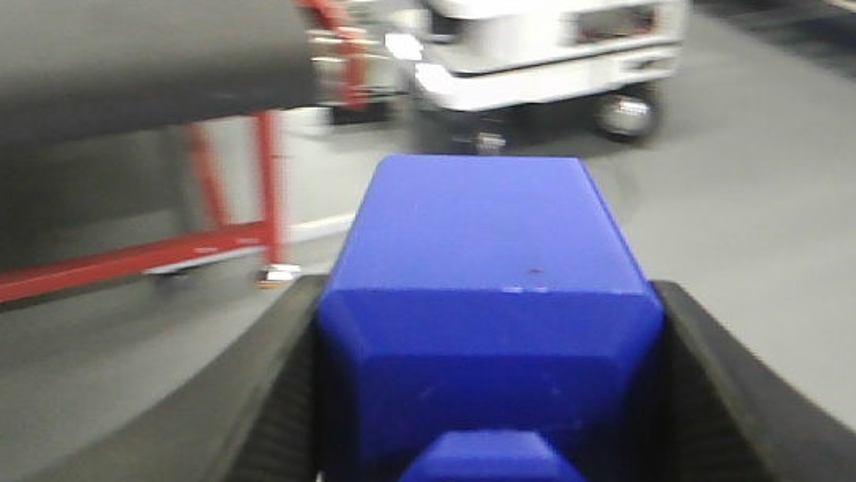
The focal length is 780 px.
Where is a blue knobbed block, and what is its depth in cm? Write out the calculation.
Location: (490, 304)
Endpoints: (324, 350), (654, 350)
Size in the image = 654 - 324 = 330 px
True size ≈ 4.3 cm
Depth = focal length · true size / size in the image = 780 · 4.3 / 330 = 10.2 cm
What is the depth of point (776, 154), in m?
2.323
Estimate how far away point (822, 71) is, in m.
2.934
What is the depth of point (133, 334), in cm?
147.9
